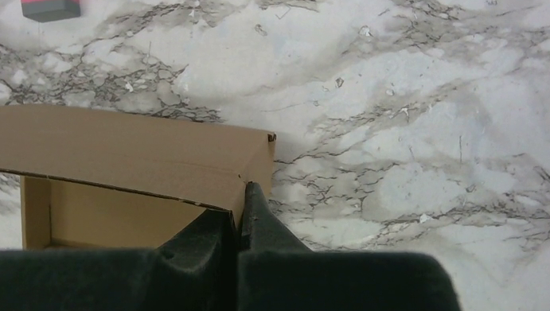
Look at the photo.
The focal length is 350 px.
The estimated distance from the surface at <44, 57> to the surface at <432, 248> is 38.6 cm.
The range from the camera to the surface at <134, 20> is 29.5 cm.
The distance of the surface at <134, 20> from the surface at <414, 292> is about 32.4 cm.
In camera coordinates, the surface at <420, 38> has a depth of 27.8 cm.
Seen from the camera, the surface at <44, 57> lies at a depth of 30.6 cm.
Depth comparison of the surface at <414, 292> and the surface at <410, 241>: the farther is the surface at <410, 241>.
